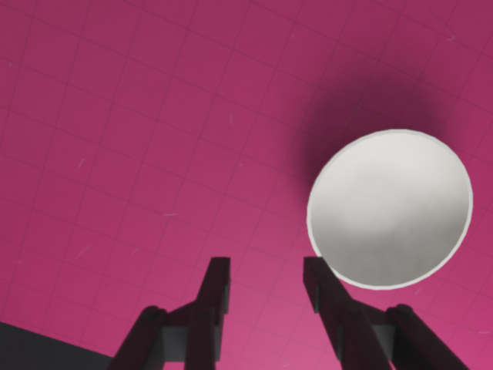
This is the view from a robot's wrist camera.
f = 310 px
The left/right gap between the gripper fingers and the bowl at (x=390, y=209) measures 128 millimeters to the right.
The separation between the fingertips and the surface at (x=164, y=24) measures 223 millimeters.
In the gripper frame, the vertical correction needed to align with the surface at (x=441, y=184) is 9 millimeters up.
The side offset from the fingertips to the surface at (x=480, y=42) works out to 193 millimeters to the right.
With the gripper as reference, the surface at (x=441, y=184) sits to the right.
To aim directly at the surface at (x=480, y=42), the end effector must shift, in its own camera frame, up.
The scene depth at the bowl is 293 millimeters.
